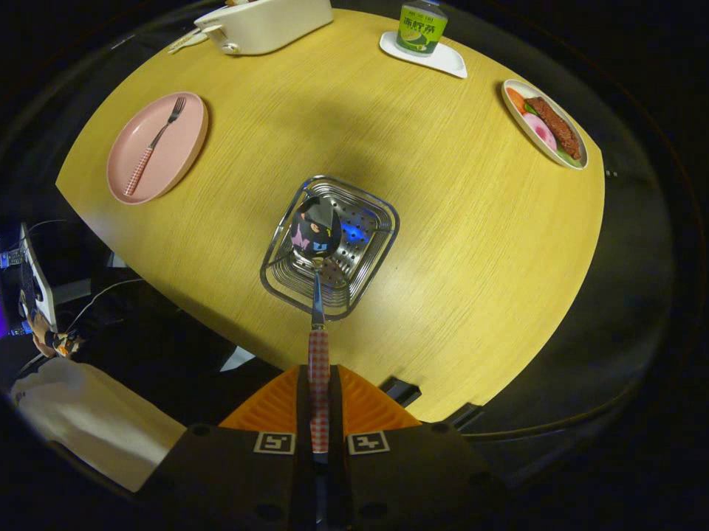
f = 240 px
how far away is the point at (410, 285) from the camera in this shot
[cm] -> 26.9 centimeters.
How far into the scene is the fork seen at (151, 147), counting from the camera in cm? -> 21.6 centimeters.
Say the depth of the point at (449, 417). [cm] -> 30.3 centimeters.
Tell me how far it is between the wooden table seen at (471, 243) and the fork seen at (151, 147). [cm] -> 46.4 centimeters.
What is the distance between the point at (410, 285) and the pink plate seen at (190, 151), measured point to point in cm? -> 32.1 centimeters.
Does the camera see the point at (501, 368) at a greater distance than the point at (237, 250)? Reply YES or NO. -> YES.
